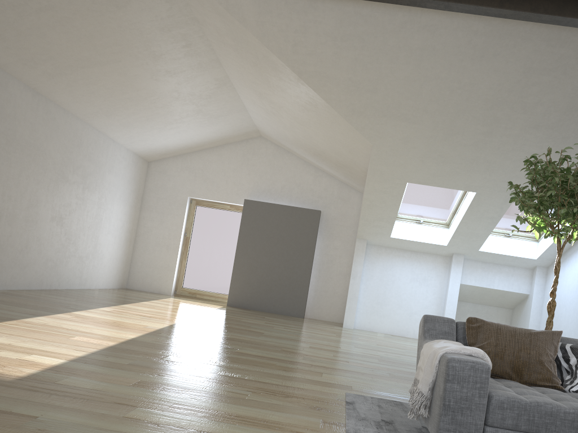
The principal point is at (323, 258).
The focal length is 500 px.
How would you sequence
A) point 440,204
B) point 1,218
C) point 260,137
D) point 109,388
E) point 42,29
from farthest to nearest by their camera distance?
point 260,137 > point 440,204 > point 1,218 > point 42,29 > point 109,388

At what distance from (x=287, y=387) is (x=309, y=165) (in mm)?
7678

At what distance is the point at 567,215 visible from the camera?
3355mm

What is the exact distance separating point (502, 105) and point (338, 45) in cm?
205

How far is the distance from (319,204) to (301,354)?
5777 mm

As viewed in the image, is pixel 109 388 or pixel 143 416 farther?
pixel 109 388

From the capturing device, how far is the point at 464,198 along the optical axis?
27.3ft

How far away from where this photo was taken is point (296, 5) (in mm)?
5105

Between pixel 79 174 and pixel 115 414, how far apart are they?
6.93 meters

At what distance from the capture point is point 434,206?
8.81 metres

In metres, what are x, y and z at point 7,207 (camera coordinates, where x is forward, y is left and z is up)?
(6.68, 4.22, 0.67)

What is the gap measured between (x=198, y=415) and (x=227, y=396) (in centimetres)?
48

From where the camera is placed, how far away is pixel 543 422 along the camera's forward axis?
2.24 meters

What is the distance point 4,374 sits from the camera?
279 centimetres

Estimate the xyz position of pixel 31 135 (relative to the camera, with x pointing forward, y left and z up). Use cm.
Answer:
(694, 404, 171)

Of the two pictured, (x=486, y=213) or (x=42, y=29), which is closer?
(x=42, y=29)

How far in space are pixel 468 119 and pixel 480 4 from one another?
1785 millimetres

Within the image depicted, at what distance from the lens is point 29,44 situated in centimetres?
583

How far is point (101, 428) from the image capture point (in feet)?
7.22

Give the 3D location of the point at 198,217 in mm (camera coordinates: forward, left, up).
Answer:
(10949, 2738, 878)

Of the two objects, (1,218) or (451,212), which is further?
(451,212)

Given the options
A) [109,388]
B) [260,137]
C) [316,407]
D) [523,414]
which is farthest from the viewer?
[260,137]

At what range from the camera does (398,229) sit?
30.5 ft
